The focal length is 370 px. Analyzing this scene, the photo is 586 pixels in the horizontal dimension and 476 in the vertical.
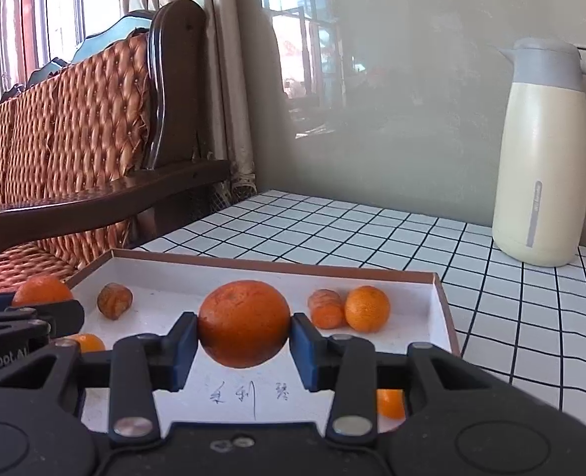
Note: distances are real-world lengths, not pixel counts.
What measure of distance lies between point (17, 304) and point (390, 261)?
38.7cm

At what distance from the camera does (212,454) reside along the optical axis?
50 millimetres

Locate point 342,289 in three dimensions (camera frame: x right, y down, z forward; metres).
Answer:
(0.044, 0.046, 0.331)

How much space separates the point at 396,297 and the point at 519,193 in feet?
0.740

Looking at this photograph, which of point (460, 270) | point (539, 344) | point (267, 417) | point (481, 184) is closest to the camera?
point (267, 417)

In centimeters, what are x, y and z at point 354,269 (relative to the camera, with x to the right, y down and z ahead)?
(5.5, 2.8, 32.7)

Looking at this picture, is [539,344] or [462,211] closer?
[539,344]

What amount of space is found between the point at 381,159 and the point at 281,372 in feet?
1.513

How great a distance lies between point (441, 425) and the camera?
0.057 metres

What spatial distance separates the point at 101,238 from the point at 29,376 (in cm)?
72.9

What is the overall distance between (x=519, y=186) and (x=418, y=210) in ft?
0.775

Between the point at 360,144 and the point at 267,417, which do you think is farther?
the point at 360,144

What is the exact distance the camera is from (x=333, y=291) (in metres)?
0.330

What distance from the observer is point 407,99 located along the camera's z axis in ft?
1.863

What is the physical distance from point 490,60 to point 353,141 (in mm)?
287

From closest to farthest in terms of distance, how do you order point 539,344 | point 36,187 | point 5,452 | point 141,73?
point 5,452 < point 539,344 < point 141,73 < point 36,187

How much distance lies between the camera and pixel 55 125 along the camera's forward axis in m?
0.877

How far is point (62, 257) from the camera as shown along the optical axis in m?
0.869

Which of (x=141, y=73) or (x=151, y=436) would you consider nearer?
(x=151, y=436)

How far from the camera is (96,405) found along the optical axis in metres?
0.226

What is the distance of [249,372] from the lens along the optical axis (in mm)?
270

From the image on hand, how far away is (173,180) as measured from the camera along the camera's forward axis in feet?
1.999

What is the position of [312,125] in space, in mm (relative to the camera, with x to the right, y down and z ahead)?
(39, -212, 684)
